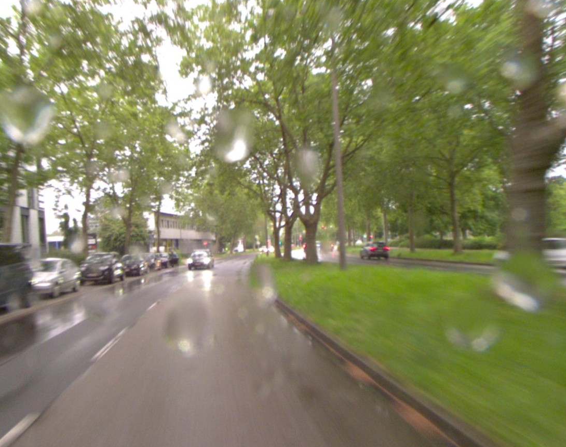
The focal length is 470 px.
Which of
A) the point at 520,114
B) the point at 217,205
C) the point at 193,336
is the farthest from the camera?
the point at 217,205

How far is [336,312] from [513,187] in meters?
3.35

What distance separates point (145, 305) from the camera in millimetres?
14178

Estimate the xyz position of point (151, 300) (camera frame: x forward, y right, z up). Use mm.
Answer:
(15243, -4514, -2616)

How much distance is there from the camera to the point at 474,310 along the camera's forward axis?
24.4ft

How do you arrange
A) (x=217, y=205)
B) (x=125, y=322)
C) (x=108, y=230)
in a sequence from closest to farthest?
(x=125, y=322)
(x=108, y=230)
(x=217, y=205)

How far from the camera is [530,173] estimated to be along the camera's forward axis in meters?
7.96

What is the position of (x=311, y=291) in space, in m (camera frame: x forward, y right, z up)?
(11.85, 0.58, -1.71)

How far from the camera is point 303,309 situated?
33.1ft

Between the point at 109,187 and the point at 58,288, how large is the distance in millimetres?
28078

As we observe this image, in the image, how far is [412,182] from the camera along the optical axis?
45.5m

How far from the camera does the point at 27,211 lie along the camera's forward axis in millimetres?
41723

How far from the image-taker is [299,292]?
12006mm

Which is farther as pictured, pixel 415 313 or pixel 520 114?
pixel 520 114

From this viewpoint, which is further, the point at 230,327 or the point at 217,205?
the point at 217,205

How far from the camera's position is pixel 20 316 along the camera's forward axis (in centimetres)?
1165

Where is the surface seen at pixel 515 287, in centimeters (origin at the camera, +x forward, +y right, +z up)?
(806, 348, -103)

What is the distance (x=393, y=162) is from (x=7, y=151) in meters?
28.2

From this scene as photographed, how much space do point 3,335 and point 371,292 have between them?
772cm

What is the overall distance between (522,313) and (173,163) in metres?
37.1

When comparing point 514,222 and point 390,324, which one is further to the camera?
point 514,222

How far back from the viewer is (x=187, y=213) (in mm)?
76510

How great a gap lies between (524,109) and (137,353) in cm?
711
